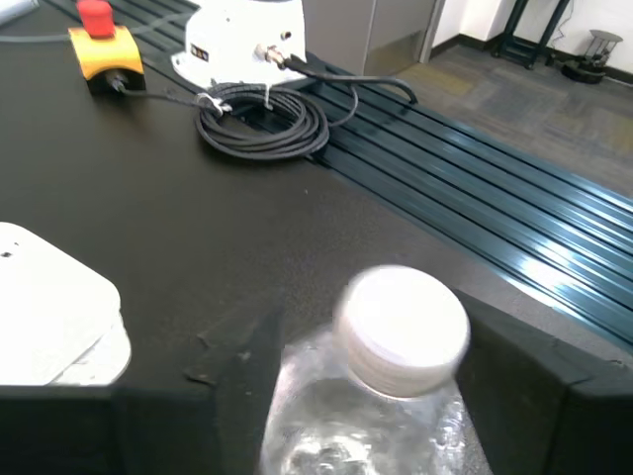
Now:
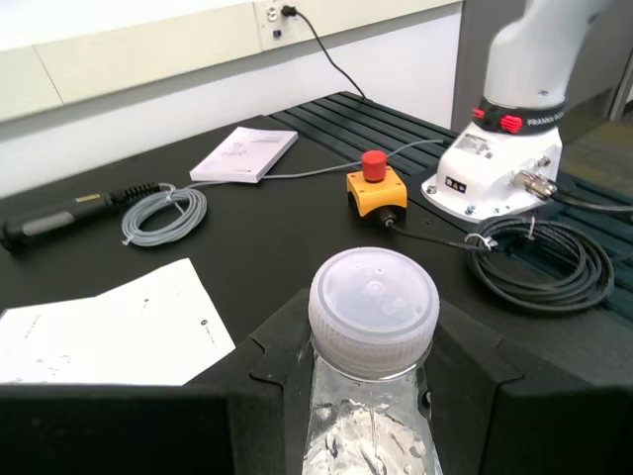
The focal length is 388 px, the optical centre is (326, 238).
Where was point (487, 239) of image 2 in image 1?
[217, 101]
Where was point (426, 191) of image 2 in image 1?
[175, 63]
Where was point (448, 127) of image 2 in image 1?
hidden
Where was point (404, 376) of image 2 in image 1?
moved
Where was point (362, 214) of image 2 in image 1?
[87, 76]
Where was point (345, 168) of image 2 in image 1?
hidden
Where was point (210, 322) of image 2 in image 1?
out of view
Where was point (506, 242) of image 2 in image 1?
[244, 110]
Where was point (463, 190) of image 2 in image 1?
[206, 58]
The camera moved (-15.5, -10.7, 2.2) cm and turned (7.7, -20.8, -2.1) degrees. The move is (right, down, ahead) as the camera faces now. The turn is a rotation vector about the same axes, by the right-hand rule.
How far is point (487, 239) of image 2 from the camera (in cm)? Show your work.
Match in image 1: (217, 101)
Lens distortion: small
With the camera's turn undone = (217, 101) rotated by (-7.7, 20.8, 2.1) degrees = (366, 160)
Disparity in x = 366 - 487 = -121 px
Pixels from centre = 366 - 326 = 40 px
Depth = (focal length * move right - pixels from centre * move ahead) / disparity = (388 * (-15.5) - 40 * 2.2) / (-121) = (-6014 - 88) / (-121) = -6102 / (-121) = 50.4 cm
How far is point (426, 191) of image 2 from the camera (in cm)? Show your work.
Match in image 1: (175, 63)
Lens distortion: small
With the camera's turn undone = (175, 63) rotated by (-7.7, 20.8, 2.1) degrees = (331, 129)
Disparity in x = 331 - 426 = -95 px
Pixels from centre = 331 - 326 = 5 px
Depth = (focal length * move right - pixels from centre * move ahead) / disparity = (388 * (-15.5) - 5 * 2.2) / (-95) = (-6014 - 11) / (-95) = -6025 / (-95) = 63.4 cm
